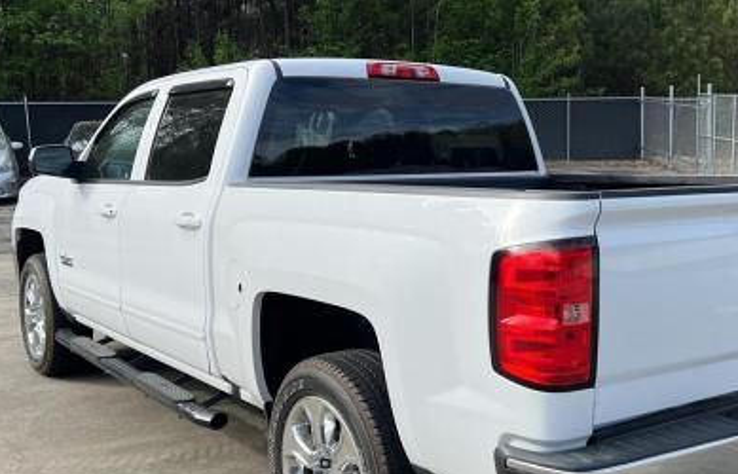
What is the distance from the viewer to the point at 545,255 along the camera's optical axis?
2707mm

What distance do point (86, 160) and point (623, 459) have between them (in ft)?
13.6

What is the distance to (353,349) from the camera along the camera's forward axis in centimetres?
375

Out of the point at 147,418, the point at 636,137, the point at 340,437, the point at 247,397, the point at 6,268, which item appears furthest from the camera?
the point at 636,137

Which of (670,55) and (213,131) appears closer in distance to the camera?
(213,131)

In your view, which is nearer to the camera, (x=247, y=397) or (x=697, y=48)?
(x=247, y=397)

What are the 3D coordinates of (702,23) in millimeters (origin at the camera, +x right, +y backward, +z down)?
(11783, -34249, -7538)

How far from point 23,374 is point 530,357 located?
4961 mm

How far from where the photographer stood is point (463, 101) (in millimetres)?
4970

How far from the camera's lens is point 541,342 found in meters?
2.74

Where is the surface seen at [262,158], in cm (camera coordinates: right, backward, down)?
(-47, -440, -35)

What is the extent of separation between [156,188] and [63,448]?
154 centimetres

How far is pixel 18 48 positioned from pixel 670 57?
2072 cm

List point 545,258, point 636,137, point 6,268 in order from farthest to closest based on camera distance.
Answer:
point 636,137 → point 6,268 → point 545,258

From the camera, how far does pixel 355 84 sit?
468 cm

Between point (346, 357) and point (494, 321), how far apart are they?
0.85 m

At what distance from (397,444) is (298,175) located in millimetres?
1604

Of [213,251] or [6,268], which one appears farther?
[6,268]

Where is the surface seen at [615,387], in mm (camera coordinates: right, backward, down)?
(727, -2846, 444)

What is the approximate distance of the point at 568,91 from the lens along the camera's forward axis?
31545 millimetres

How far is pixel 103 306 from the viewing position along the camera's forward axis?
18.1 feet

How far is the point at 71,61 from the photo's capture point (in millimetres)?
29192

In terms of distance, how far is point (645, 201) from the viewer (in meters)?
2.84
